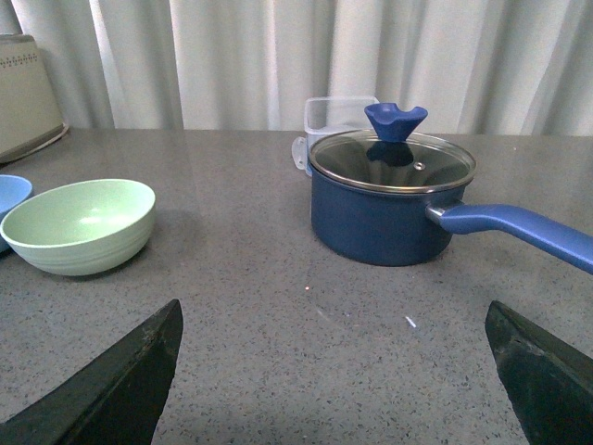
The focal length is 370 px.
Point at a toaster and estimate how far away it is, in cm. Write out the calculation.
Pixel: (31, 122)
Opposite edges: (33, 39), (33, 151)
Span in pixels = 151 - 39 = 112 px
Physical span ≈ 20.6 cm
Distance = focal length · physical span / span in pixels = 370 · 20.6 / 112 = 68.1 cm
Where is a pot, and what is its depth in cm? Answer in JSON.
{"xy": [387, 208], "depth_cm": 33.3}
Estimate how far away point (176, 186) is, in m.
0.541
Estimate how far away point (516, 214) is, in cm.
27.1
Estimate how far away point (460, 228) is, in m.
0.306
